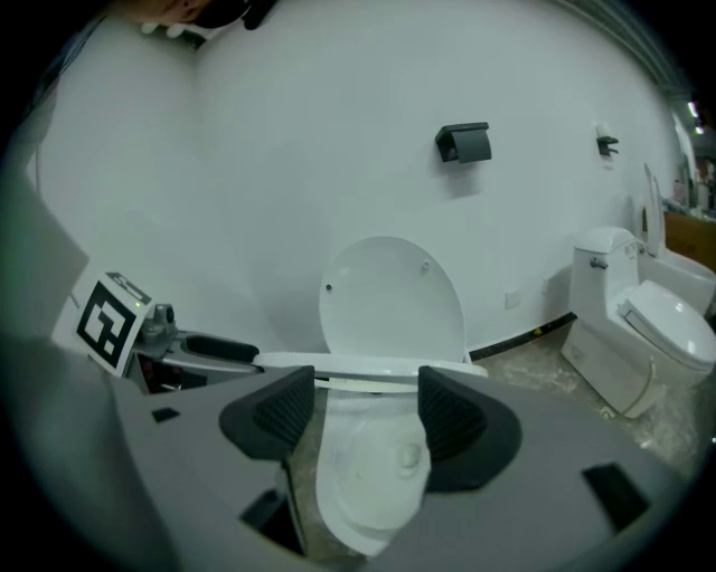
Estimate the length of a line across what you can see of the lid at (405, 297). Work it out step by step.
Actual size ≈ 34.2 cm
Opposite edges: (320, 293), (458, 301)
Size in pixels = √((458 - 320)² + (301 - 293)²) = 138 px
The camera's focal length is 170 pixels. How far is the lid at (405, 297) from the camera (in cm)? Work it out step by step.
Depth = focal length × actual size / size in pixels = 170 × 34.2 / 138 = 42.1 cm
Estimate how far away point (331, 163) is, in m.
0.554
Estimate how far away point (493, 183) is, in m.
0.507
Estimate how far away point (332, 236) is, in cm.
66.0
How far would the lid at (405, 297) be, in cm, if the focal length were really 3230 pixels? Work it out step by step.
Depth = focal length × actual size / size in pixels = 3230 × 34.2 / 138 = 800.5 cm
